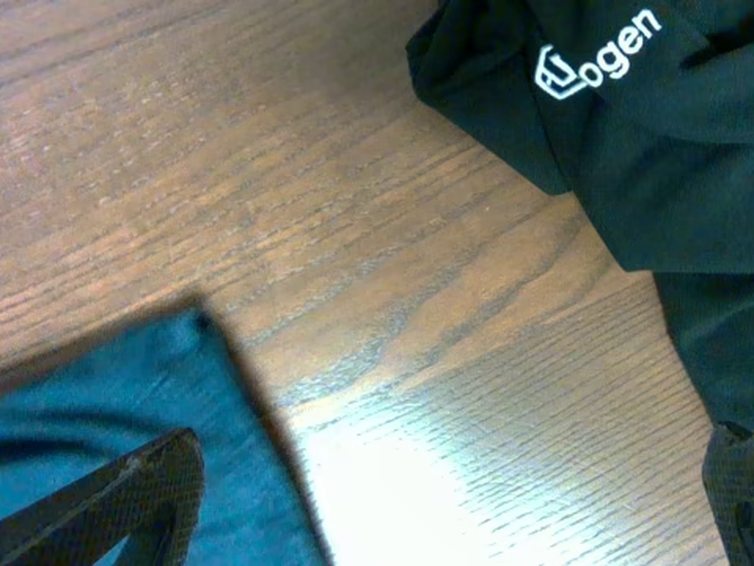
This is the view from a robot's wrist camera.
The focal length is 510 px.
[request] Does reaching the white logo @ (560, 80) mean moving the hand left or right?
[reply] Right.
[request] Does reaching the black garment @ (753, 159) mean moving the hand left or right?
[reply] Right.
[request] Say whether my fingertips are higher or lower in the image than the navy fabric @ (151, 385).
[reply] Lower.
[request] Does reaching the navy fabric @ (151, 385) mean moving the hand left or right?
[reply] Left.
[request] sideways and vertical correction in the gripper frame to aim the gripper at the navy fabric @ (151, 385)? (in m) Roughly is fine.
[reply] 0.14 metres to the left, 0.07 metres down.
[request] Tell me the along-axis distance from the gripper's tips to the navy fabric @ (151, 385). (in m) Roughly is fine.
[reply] About 0.12 metres.
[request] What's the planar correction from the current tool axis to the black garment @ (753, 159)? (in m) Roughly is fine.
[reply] 0.12 metres to the right, 0.03 metres up.
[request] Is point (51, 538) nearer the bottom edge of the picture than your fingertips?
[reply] Yes.
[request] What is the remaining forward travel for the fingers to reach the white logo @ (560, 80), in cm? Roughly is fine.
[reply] About 14 centimetres.
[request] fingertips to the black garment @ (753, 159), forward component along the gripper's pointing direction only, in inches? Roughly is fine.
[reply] About 5 inches.
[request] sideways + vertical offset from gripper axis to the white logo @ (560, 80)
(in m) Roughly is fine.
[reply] 0.04 metres to the right, 0.06 metres up.
